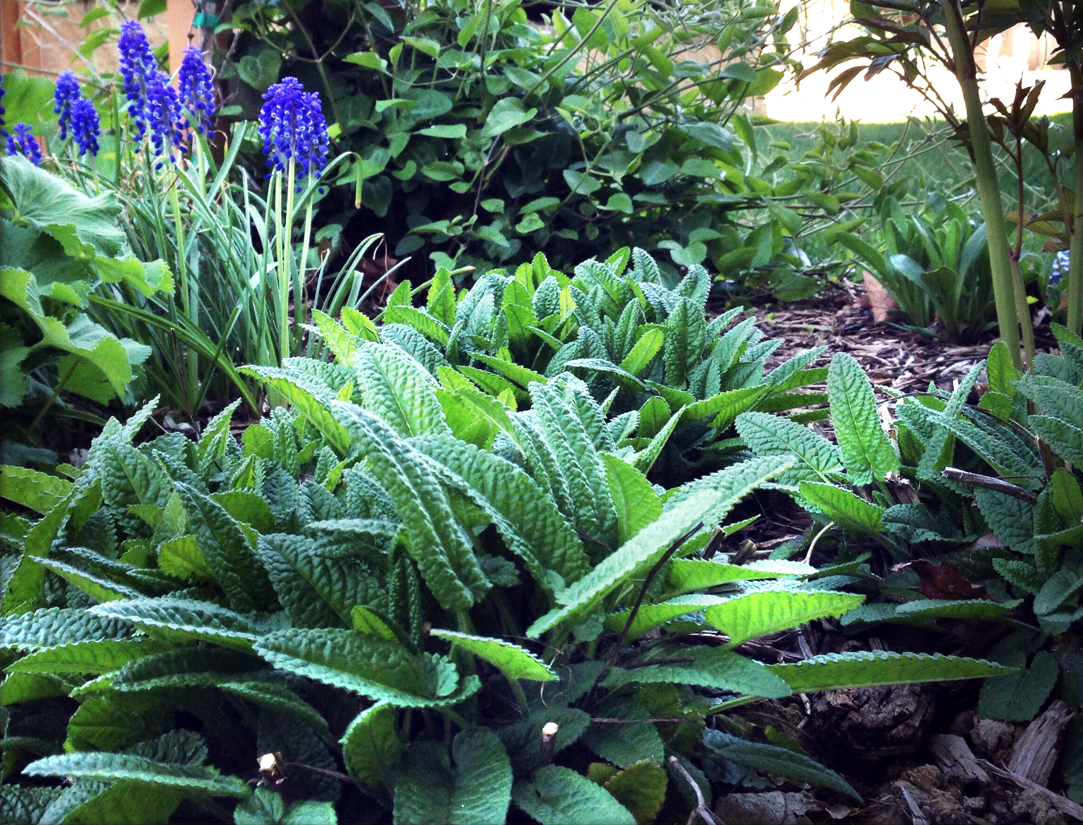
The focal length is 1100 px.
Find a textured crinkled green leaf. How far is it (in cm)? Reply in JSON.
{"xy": [879, 670], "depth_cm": 38.4}
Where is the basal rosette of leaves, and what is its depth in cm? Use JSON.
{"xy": [603, 348], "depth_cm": 56.6}
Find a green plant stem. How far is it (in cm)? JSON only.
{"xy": [184, 286], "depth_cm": 63.2}
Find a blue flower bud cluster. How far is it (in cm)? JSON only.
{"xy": [136, 73], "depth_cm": 66.5}
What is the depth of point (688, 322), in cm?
56.0
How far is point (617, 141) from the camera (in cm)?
89.3
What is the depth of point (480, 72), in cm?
88.1
